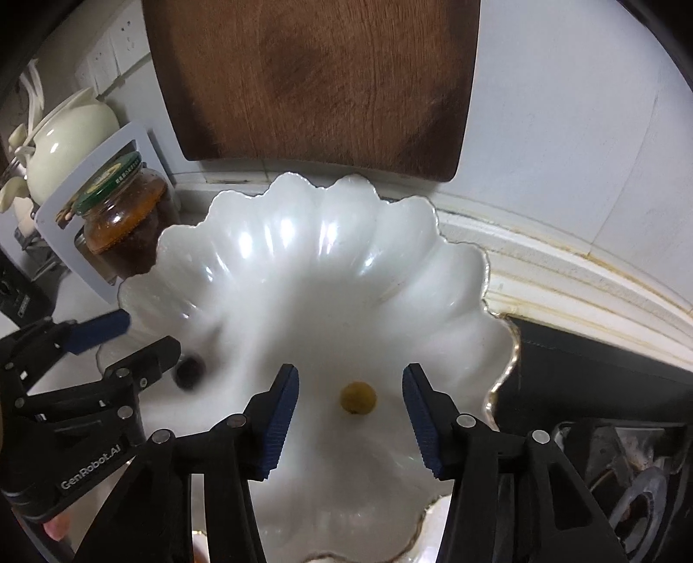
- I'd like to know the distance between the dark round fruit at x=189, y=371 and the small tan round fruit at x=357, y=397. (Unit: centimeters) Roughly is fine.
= 14
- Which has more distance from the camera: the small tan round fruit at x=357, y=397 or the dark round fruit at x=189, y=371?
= dark round fruit
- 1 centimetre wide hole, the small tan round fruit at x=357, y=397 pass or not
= No
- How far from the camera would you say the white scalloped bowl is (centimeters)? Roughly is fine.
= 23
